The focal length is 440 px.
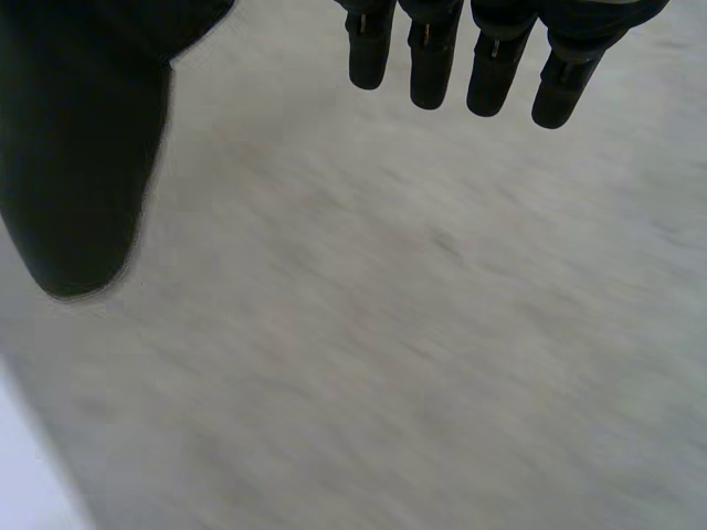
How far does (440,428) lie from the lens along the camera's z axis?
1.819 ft

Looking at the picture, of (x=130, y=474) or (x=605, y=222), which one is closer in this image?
(x=130, y=474)

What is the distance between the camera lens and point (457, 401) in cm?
56.3

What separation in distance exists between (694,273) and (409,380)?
0.438 metres

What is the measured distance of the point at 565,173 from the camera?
638 mm

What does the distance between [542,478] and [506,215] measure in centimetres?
34.9

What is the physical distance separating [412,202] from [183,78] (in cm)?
38.6

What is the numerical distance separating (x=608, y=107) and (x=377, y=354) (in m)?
0.520

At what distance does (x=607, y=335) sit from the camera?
1.934ft

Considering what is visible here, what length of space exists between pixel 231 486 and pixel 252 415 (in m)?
0.086

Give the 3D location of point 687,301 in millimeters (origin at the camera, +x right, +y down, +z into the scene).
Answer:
(474, 57, 604)

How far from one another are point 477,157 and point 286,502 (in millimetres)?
532

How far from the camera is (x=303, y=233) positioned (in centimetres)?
60.2

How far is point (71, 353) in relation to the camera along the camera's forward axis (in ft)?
1.819

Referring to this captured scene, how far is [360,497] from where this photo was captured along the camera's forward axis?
1.749 ft

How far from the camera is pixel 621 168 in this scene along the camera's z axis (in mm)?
644

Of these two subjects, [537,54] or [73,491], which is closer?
[73,491]

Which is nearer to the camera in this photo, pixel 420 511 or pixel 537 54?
pixel 420 511

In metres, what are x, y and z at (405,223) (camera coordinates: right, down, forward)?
(0.079, -0.053, 0.611)

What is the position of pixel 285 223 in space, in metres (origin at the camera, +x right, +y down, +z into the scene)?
(-0.089, -0.052, 0.604)

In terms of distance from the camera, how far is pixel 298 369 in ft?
1.846
